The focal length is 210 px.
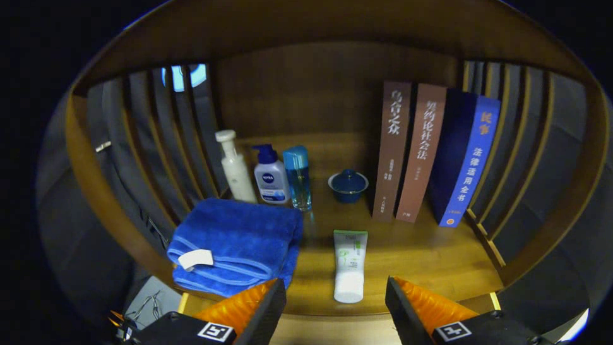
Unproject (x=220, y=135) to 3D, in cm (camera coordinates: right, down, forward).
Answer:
(-15.7, -8.0, 34.8)

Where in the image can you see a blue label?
(270, 179)

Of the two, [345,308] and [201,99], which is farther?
[201,99]

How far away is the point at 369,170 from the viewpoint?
0.47 m

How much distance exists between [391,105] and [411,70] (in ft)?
0.66

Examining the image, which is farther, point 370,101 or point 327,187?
point 327,187

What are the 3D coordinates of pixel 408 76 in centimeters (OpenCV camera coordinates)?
(19.4, -23.6, 34.4)

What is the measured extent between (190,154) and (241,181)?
123mm

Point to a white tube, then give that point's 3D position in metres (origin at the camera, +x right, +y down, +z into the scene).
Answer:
(350, 265), at (0.058, 0.148, 0.257)

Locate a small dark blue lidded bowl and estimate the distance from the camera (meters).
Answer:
[348, 185], 0.390 meters

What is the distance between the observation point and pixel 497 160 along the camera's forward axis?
0.22 meters

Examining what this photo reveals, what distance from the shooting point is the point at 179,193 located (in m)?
0.32

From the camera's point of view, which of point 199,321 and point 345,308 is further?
point 345,308

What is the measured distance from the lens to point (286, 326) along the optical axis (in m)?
0.20

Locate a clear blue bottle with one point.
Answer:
[297, 176]

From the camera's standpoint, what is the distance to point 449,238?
27.8 centimetres

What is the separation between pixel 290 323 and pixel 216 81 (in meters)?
0.55

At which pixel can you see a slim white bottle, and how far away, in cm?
(235, 166), 37.7 cm

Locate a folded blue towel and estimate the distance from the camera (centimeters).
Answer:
(238,244), 25.6 centimeters

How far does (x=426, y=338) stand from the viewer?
1.80 inches

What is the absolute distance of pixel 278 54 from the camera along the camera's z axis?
0.37 metres

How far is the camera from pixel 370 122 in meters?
0.42

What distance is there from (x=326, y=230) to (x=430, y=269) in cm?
19.5
